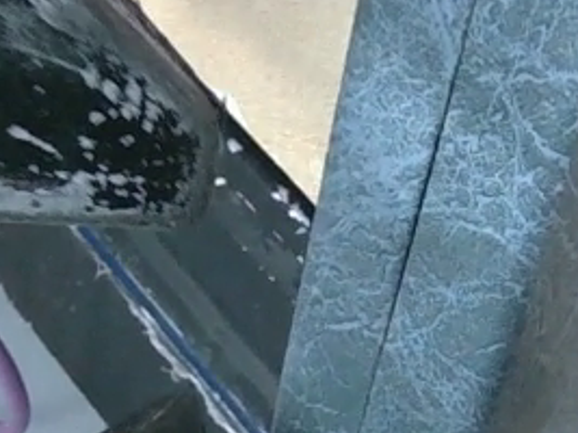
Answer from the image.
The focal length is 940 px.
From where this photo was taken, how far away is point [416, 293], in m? around 0.12 meters
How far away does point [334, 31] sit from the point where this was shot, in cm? around 21 centimeters
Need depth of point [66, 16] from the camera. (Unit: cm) around 8 centimeters
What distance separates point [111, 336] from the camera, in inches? around 11 inches
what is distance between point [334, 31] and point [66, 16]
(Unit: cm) around 14 centimeters
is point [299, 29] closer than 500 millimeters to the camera yes
